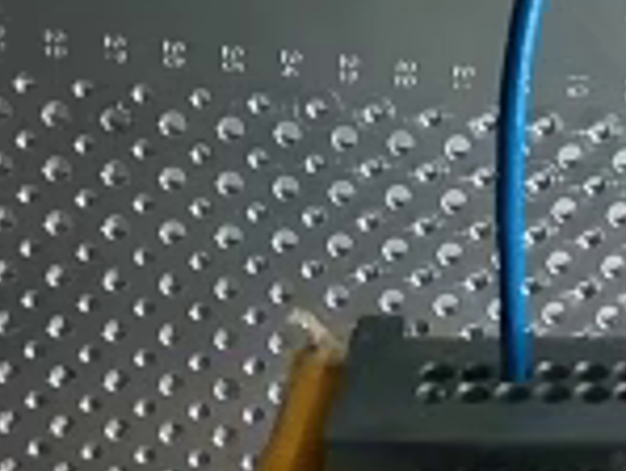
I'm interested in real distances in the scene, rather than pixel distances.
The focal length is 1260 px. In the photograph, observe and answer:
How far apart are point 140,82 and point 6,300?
3.88 inches

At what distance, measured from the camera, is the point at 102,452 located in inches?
19.84

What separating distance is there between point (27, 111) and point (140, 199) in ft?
0.16

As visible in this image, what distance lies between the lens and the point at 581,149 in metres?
0.44

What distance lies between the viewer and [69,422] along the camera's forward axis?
1.660 ft

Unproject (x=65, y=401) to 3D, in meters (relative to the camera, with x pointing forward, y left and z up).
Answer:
(0.499, 0.091, -0.062)

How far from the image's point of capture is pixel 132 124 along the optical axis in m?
0.46

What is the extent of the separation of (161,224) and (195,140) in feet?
0.11

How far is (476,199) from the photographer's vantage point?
44.8 centimetres

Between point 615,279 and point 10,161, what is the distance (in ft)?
0.72

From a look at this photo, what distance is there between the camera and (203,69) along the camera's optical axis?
17.70 inches

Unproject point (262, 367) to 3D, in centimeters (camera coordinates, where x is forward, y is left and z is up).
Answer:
(48.5, 1.8, -5.0)

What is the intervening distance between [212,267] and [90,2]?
101 mm

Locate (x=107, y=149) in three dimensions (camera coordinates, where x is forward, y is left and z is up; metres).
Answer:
(0.464, 0.071, 0.030)

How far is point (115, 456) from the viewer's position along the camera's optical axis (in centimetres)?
50.3

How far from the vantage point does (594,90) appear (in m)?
0.43

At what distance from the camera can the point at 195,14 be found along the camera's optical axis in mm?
444

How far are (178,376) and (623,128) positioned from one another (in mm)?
191
